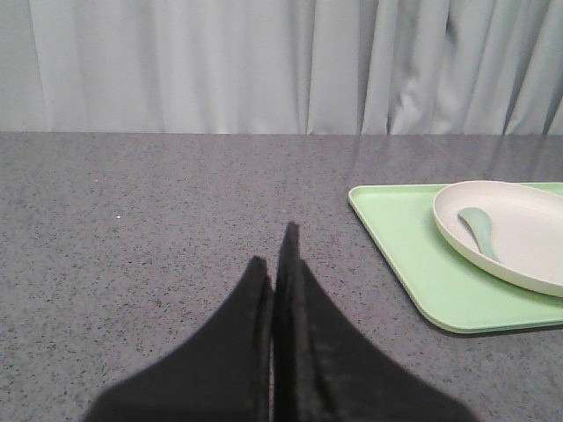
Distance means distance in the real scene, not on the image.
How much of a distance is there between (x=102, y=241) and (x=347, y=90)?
50.0cm

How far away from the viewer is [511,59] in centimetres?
82.8

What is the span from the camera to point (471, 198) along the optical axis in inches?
22.92

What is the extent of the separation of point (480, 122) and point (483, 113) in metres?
0.018

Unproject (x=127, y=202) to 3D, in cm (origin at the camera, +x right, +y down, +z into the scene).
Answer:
(-19.3, 1.4, 54.2)

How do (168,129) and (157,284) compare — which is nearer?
(157,284)

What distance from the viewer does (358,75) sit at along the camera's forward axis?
0.774m

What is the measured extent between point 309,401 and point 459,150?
0.799 metres

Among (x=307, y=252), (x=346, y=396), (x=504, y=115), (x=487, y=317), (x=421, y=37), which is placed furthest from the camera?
(x=504, y=115)

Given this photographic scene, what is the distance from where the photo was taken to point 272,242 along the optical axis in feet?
1.606

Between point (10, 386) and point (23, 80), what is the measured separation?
1.744 ft

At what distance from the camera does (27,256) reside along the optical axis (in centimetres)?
43.6

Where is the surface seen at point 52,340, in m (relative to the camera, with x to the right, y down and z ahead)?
(-0.182, 0.119, 0.345)

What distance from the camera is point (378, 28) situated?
73.4 cm

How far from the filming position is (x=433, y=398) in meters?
0.061

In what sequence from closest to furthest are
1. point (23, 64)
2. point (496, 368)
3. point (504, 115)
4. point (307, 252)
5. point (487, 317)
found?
point (496, 368) < point (487, 317) < point (307, 252) < point (23, 64) < point (504, 115)

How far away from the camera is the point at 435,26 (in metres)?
0.757

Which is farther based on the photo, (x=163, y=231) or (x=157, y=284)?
(x=163, y=231)

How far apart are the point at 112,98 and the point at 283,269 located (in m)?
0.684

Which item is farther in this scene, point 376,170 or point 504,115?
point 504,115

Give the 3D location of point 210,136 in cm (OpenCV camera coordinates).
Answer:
(-12.6, -9.7, 76.2)

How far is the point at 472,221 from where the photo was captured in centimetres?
52.6

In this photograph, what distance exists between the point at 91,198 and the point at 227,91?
308mm
